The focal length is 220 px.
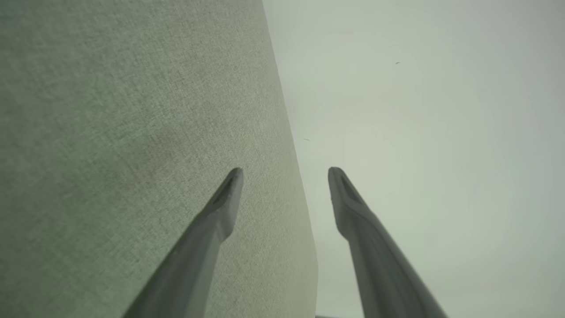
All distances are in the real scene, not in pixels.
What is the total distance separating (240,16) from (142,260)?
0.824ft

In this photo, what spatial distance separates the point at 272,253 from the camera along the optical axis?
0.285m

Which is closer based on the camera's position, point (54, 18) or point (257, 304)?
point (54, 18)

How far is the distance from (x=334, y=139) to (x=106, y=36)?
59.2 centimetres

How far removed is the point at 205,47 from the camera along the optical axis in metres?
0.170

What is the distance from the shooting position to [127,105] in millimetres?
113

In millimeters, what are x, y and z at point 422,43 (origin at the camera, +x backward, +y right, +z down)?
(-467, 316, -282)

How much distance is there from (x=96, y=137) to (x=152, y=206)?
48mm

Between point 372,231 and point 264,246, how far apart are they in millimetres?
211

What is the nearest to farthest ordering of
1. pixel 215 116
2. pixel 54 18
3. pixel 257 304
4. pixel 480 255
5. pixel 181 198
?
1. pixel 54 18
2. pixel 181 198
3. pixel 215 116
4. pixel 257 304
5. pixel 480 255

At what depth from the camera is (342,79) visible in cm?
54.2

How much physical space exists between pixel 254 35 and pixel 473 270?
112.7 centimetres

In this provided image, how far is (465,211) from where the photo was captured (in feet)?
2.249

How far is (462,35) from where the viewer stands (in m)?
0.443

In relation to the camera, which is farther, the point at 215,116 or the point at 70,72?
the point at 215,116

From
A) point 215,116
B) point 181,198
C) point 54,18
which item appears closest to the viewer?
point 54,18

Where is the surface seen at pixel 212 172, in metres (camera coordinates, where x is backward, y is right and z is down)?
(-0.176, -0.057, 0.003)

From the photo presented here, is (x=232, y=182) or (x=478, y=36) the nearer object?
(x=232, y=182)

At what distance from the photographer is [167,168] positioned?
13.6 cm

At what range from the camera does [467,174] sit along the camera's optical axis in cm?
61.5

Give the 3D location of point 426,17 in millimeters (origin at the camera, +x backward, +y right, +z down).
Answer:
(-440, 309, -323)

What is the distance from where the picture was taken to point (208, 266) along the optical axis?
0.229 feet

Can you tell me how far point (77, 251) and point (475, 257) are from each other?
44.12 inches
